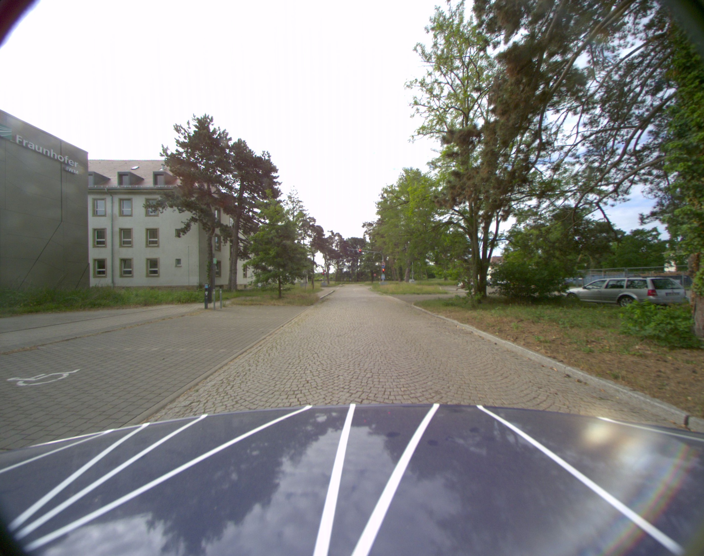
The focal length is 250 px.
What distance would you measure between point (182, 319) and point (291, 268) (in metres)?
7.90

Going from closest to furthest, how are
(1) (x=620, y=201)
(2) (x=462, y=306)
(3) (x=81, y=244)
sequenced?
1. (1) (x=620, y=201)
2. (2) (x=462, y=306)
3. (3) (x=81, y=244)

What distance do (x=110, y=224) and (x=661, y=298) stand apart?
4457 cm

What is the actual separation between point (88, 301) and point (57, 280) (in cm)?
457

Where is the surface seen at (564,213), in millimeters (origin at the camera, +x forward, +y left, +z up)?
(10435, -8914, 2834)

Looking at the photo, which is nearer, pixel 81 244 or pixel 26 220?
pixel 26 220

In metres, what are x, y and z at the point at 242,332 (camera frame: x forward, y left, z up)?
(8.53, 3.83, -1.77)

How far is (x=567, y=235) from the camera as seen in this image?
33.7 feet

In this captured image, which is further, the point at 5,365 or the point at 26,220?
the point at 26,220

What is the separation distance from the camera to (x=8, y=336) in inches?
286

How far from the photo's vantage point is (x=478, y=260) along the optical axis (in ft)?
41.2

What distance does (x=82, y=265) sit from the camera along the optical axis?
52.7 feet

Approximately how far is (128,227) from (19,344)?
1130 inches

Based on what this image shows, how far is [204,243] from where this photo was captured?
2934 centimetres

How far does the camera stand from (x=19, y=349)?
6.02 metres

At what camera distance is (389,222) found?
16.3m

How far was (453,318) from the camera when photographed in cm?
972

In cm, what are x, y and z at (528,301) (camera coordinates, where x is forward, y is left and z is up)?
(1239, -880, -104)

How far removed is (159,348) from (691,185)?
36.5 feet

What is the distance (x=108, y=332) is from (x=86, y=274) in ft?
42.2

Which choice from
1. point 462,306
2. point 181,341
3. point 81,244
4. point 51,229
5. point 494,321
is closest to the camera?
point 181,341

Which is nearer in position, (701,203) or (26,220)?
(701,203)

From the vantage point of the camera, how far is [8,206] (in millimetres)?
12563
